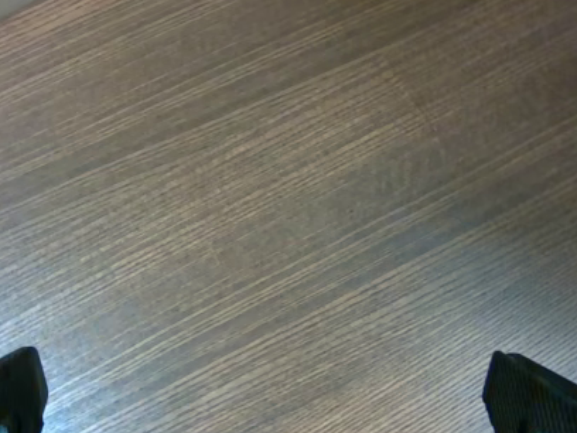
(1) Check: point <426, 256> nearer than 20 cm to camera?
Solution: Nope
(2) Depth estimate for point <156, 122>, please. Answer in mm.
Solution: It's 263 mm away.
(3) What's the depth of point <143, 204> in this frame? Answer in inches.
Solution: Roughly 10.0 in from the viewpoint.
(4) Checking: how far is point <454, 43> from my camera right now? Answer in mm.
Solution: 276 mm from the camera.
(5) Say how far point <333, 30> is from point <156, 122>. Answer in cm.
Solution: approx 12.0 cm
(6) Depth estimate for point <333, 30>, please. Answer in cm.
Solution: It's 27.5 cm away.
